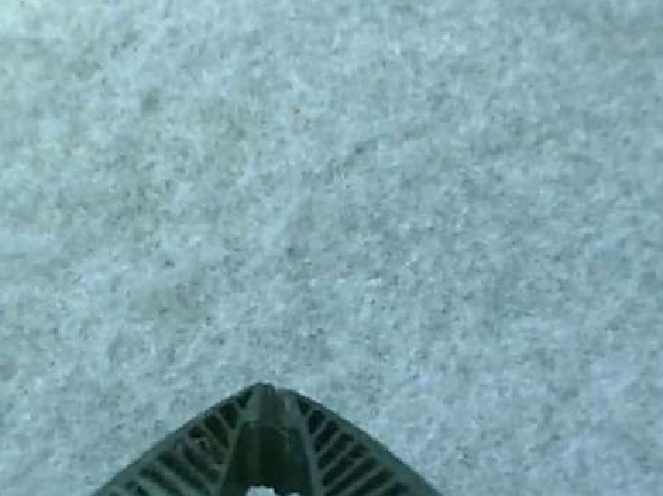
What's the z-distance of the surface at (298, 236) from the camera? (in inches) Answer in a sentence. The distance from the camera to the surface at (298, 236) is 5.8 inches.
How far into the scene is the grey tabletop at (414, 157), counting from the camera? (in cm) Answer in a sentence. From the lens, the grey tabletop at (414, 157) is about 15.0 centimeters away.
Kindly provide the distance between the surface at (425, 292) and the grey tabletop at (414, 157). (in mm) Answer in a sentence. From the surface at (425, 292) to the grey tabletop at (414, 157) it is 32 millimeters.
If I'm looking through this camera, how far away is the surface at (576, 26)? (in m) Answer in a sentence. The surface at (576, 26) sits 0.154 meters from the camera.
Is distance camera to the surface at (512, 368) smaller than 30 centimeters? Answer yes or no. yes
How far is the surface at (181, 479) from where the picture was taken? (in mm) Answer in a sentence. From the lens, the surface at (181, 479) is about 95 millimeters away.
